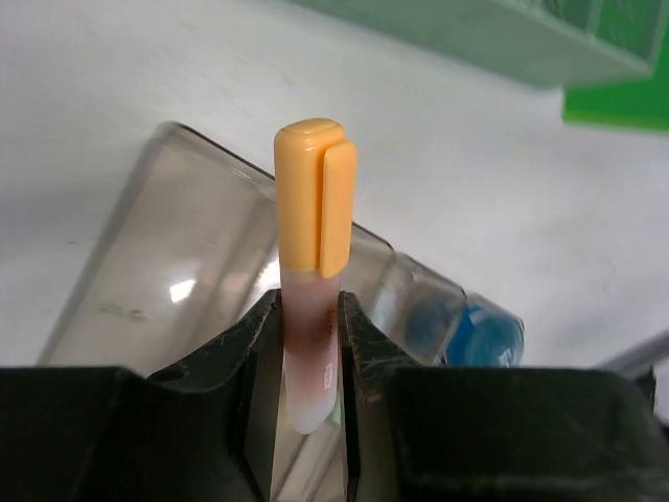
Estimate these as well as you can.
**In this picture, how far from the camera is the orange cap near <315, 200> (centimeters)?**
Roughly 12.3 cm.

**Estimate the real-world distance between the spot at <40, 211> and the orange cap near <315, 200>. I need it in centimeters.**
Roughly 18.8 cm.

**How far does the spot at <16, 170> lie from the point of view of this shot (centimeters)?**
Roughly 21.9 cm.

